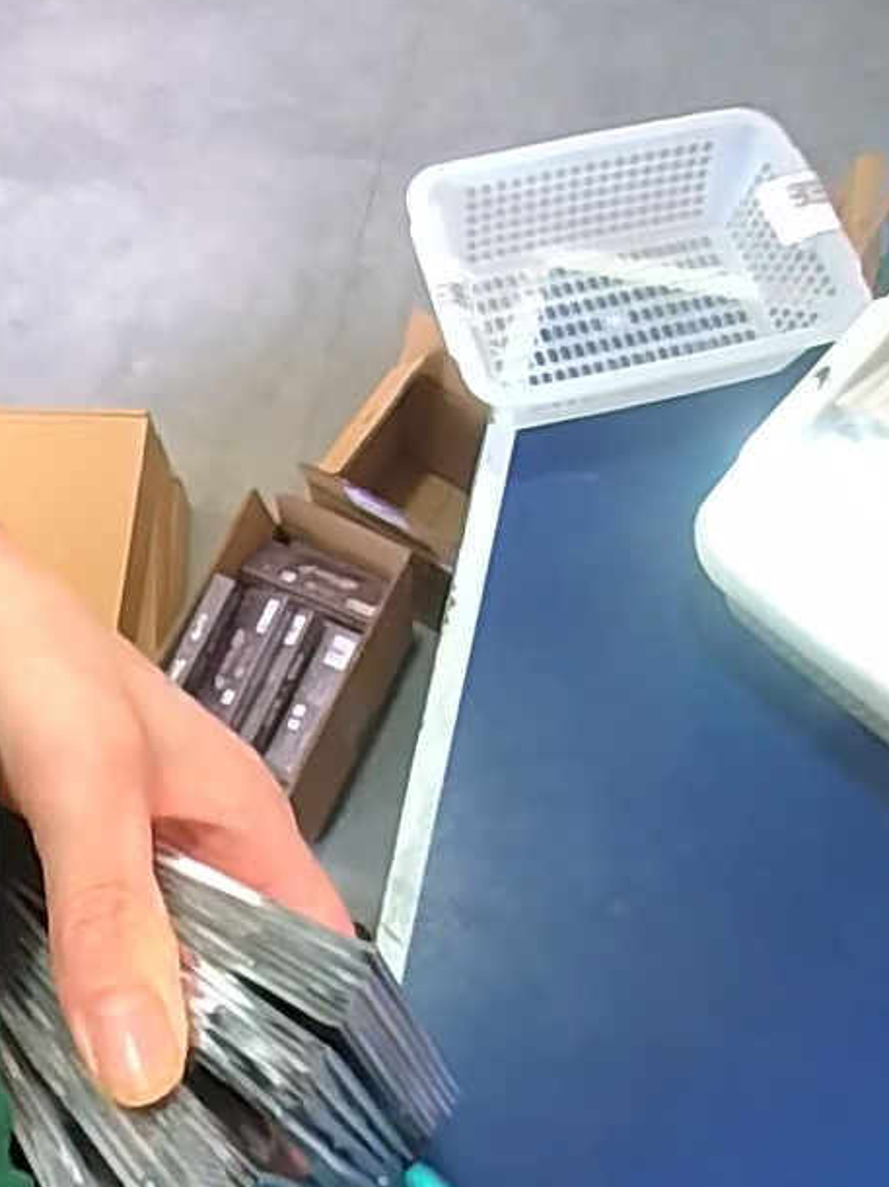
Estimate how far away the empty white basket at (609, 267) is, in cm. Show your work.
Edges: (432, 310), (840, 223)
True size ≈ 28.4 cm
Size in pixels = √((840 − 432)² + (310 − 223)²) = 417 px
Focal length ≈ 1130 px
Depth = focal length × true size / size in pixels = 1130 × 28.4 / 417 = 77.0 cm
